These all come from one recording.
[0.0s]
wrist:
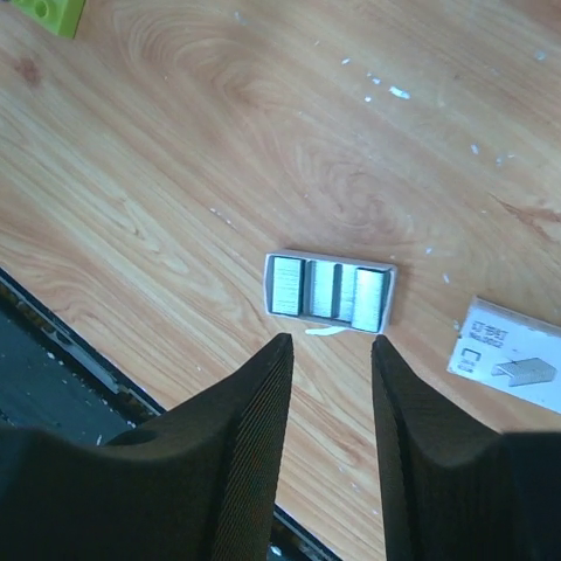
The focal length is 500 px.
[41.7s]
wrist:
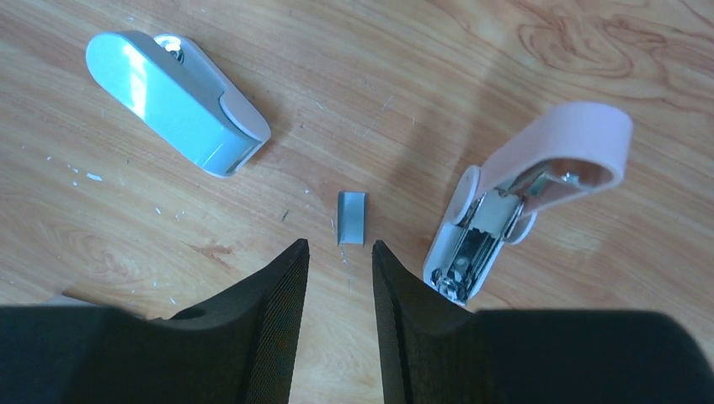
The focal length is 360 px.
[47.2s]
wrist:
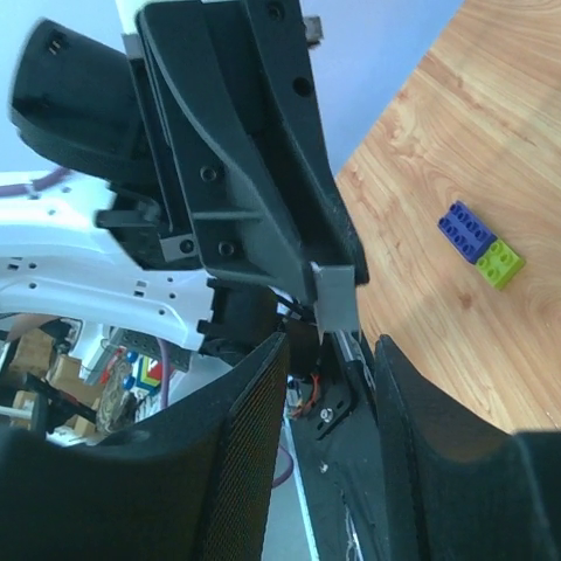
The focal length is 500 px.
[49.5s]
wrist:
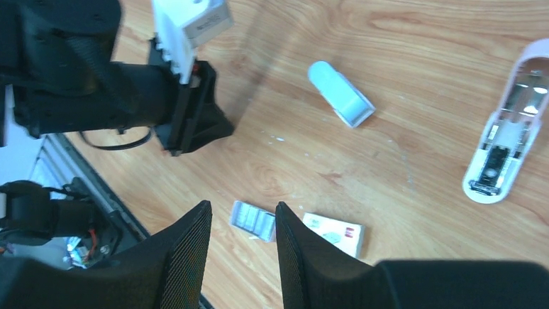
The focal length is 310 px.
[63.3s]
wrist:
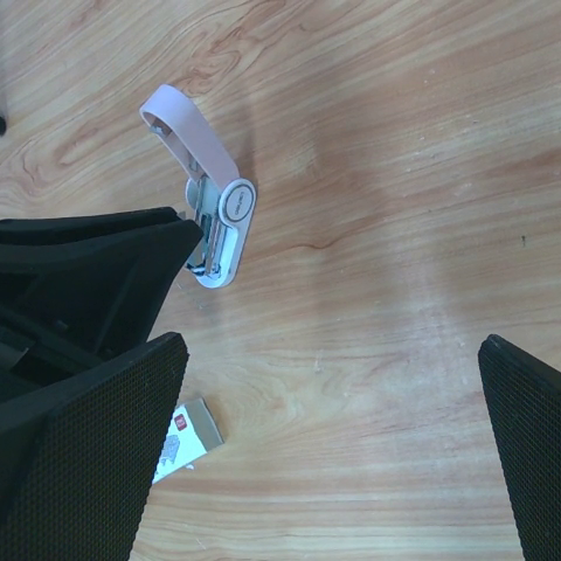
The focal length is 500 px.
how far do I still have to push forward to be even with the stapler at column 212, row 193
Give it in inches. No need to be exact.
5
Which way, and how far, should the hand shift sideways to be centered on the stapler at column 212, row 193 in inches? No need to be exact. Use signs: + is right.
-3
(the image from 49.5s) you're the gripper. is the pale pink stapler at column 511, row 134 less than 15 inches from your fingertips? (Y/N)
Y
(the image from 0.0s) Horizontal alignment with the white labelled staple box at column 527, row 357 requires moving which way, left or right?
right
